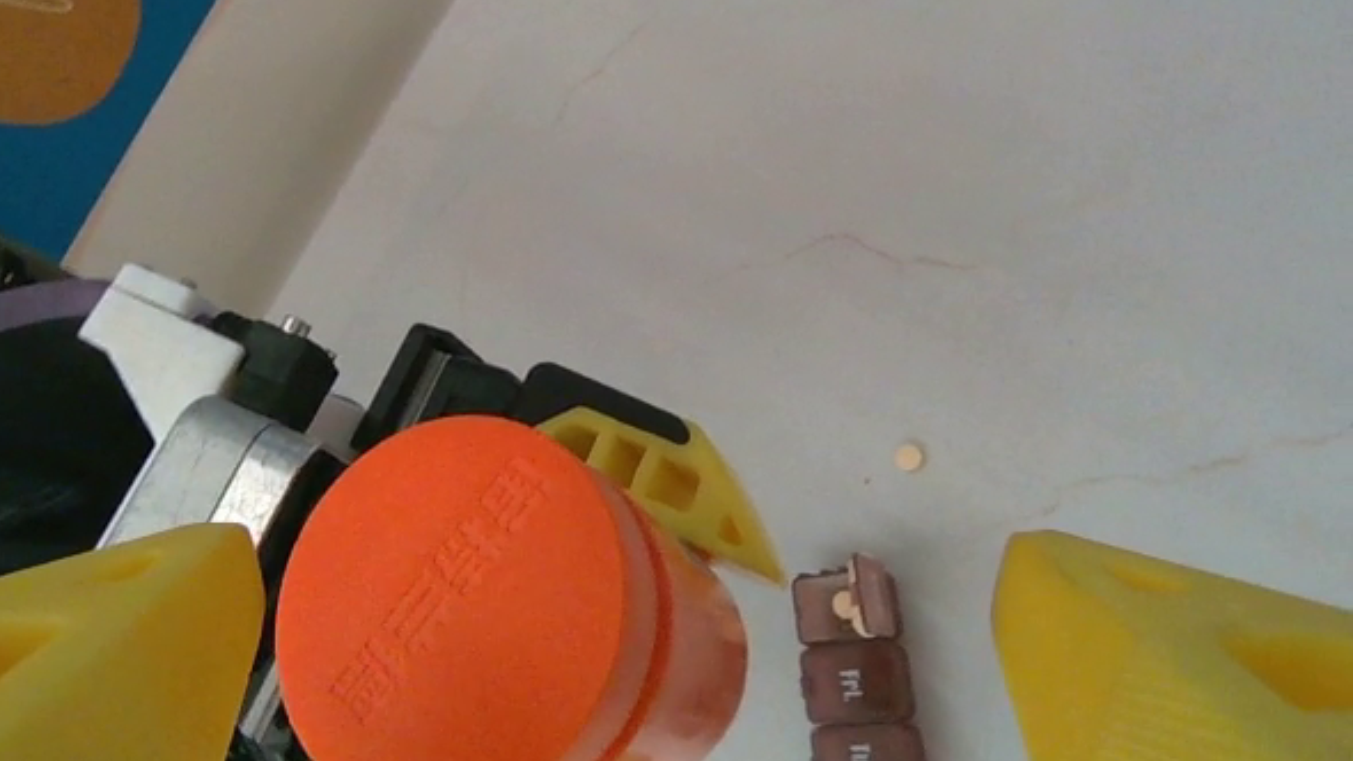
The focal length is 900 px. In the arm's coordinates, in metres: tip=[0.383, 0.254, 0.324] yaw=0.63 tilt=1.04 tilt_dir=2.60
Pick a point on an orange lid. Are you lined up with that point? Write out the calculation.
Orange lid: pixel (468, 603)
Where the gripper would land if lowered straight down: (1096, 651)
Gap right in the picture ≈ -0.025 m
Gap up in the picture ≈ -0.003 m
Picture right, in the arm's axes = (cos(yaw), sin(yaw)) = (cos(0.63), sin(0.63)) = (0.808, 0.589)
Picture up, in the arm's axes = (-sin(yaw), cos(yaw)) = (-0.589, 0.808)
Move = gap right × picture right + gap up × picture up = -0.025 × (0.808, 0.589) + (-0.003) × (-0.589, 0.808) = (-0.018, -0.017) m
Target = tip + move = (0.383, 0.254) + (-0.018, -0.017) = (0.365, 0.237) m
Length of the move = √((-0.018)² + (-0.017)²) = 0.025 m
Lined up (within 0.02 m)? 0.025 ≥ 0.02, so no
